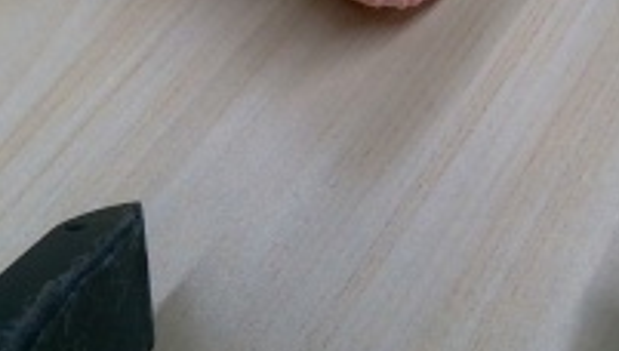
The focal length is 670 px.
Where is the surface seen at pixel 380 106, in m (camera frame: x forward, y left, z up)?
(0.124, -0.013, 0.013)

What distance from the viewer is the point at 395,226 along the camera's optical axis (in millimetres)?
112

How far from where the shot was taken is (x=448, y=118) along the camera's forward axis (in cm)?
12.2

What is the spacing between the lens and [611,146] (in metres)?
0.117

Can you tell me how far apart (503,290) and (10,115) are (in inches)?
3.66

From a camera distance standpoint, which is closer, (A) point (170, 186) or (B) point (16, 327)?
(B) point (16, 327)

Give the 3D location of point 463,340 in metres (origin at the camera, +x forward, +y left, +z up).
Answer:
(0.101, -0.024, -0.026)

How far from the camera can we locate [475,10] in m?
0.134

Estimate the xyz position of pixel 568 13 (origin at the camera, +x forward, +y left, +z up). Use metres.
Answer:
(0.133, -0.052, 0.033)

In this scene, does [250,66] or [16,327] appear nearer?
[16,327]

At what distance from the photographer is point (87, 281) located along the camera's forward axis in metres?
0.072

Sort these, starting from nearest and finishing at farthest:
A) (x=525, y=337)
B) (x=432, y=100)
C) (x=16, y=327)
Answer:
(x=16, y=327), (x=525, y=337), (x=432, y=100)

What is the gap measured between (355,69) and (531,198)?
0.041 m

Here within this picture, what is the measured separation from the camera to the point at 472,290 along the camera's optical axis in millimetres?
105

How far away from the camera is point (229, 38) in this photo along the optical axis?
13.3 cm

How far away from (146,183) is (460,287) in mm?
56

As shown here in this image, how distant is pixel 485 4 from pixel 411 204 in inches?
1.92

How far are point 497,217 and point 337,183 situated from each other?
0.028 metres

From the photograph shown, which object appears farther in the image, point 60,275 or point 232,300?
point 232,300

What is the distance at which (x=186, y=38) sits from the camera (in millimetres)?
134

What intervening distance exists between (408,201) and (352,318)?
0.023 meters

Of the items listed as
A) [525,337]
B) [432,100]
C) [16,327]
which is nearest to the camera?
[16,327]

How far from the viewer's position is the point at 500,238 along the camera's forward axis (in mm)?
109
